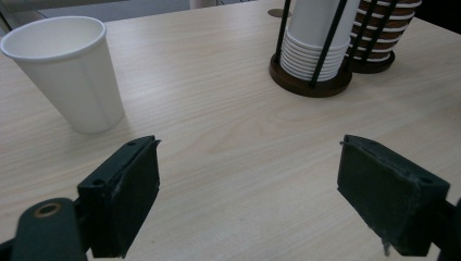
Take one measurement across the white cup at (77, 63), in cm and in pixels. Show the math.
True span ≈ 7.0 cm
Endpoints: (44, 94), (106, 37)
Span in pixels = √((106 - 44)² + (94 - 37)²) = 84 px
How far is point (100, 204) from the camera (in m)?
0.063
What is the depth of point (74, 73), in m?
0.183
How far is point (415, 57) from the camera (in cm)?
36.5
